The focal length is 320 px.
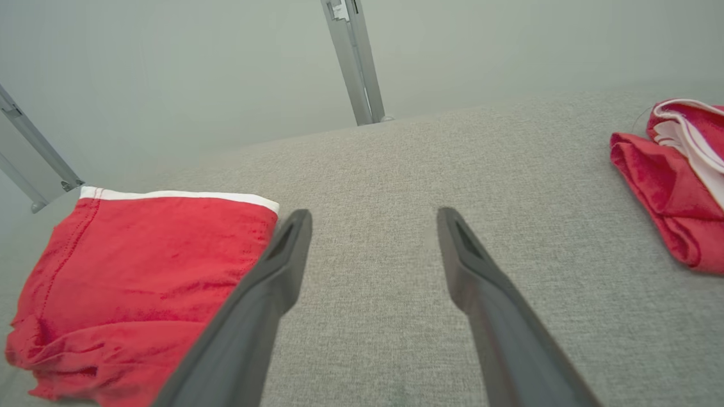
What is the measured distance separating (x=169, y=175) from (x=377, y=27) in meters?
0.433

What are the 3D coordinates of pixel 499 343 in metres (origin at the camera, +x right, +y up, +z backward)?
(0.029, -0.029, -0.067)

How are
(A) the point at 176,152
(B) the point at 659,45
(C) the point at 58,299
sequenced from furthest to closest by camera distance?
(A) the point at 176,152 > (B) the point at 659,45 > (C) the point at 58,299

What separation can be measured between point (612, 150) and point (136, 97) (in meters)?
0.920

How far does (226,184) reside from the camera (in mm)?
360

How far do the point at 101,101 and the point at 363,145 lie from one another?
79.9 cm

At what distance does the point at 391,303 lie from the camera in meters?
0.192

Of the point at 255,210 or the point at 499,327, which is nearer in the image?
the point at 499,327

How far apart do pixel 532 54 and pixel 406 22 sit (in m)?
0.235

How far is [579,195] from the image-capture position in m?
0.221

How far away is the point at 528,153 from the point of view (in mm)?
271

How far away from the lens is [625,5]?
47.7 centimetres

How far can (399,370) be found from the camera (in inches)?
6.50

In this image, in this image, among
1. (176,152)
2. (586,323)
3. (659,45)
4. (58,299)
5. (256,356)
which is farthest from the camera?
(176,152)

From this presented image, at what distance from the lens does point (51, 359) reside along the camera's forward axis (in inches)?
7.21

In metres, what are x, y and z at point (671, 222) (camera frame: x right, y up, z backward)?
(0.181, -0.011, -0.179)

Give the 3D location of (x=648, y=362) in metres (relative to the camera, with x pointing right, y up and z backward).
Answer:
(0.131, -0.073, -0.141)

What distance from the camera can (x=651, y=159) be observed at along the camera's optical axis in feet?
0.656

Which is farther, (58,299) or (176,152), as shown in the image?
(176,152)

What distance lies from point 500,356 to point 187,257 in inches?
8.43

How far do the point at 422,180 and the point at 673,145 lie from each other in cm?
18.3

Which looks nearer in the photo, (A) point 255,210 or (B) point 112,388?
(B) point 112,388

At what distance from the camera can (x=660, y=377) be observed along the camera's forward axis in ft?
0.445
